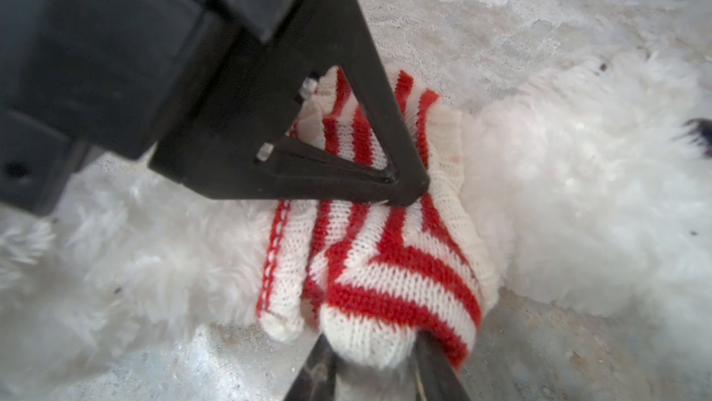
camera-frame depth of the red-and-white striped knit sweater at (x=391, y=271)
90 mm

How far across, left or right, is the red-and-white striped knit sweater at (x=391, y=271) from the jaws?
8 mm right

